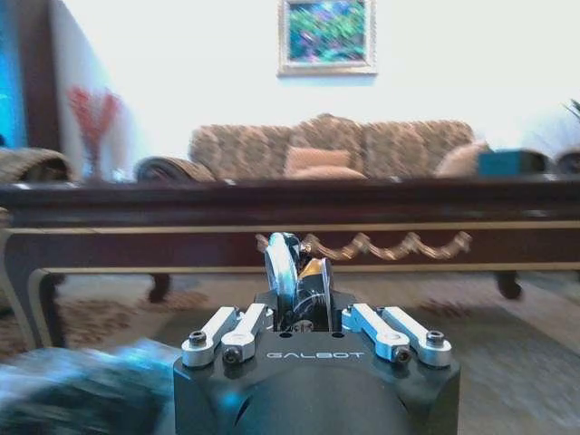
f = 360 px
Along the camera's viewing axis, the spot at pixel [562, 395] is 0.8 m out.
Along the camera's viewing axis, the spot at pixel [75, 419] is 0.3 m out.
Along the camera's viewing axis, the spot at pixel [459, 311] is 1.4 m out.
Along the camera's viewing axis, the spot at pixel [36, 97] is 2.7 m out.
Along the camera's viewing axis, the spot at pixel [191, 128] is 2.9 m out.
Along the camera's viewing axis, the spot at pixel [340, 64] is 2.8 m out.
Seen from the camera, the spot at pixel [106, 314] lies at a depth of 1.4 m.
